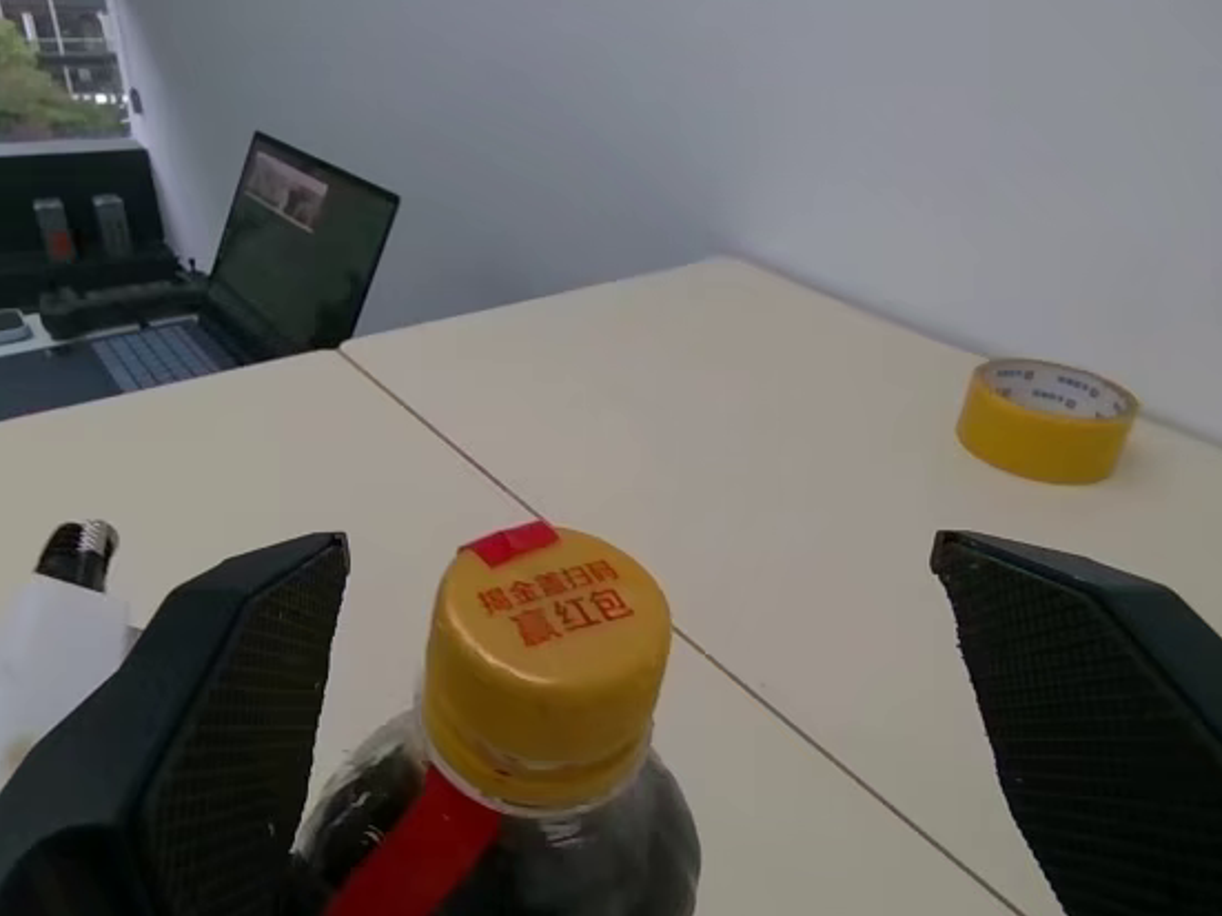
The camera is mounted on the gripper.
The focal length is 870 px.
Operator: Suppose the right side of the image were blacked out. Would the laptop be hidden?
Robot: no
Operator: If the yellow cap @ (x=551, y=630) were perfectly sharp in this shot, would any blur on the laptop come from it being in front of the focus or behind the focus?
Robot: behind the focus
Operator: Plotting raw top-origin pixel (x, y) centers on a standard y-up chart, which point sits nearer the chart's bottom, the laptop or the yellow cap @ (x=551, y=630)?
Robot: the laptop
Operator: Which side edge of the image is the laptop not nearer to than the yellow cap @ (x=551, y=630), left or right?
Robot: right
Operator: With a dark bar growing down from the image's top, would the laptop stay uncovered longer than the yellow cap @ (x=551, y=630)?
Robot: no
